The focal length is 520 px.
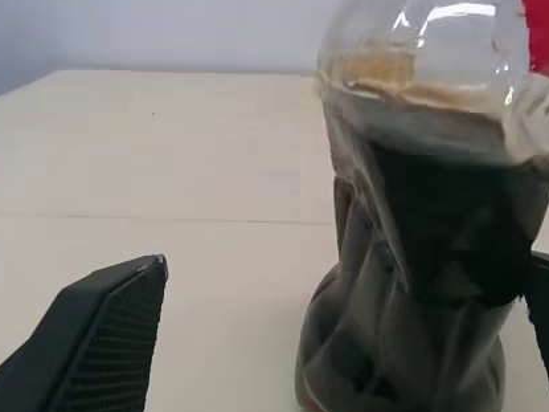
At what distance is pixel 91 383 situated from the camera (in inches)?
2.65

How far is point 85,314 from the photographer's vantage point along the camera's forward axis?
2.82 inches

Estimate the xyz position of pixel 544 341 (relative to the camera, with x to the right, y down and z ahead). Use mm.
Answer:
(46, 23, 86)

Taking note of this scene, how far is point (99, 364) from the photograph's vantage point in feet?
0.228

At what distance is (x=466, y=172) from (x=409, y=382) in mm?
50

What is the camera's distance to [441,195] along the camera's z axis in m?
0.080

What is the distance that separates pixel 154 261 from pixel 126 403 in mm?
26

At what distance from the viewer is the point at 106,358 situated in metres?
0.072

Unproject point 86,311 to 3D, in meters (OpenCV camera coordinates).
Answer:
(-0.026, 0.015, 0.072)

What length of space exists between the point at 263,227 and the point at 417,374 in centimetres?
16.4

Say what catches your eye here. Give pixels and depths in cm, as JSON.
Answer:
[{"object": "bottle", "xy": [441, 219], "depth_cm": 8.2}]

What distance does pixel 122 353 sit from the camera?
0.077m

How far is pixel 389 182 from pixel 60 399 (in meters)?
0.055

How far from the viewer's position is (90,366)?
0.067 meters

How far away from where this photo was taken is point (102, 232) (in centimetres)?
26.3
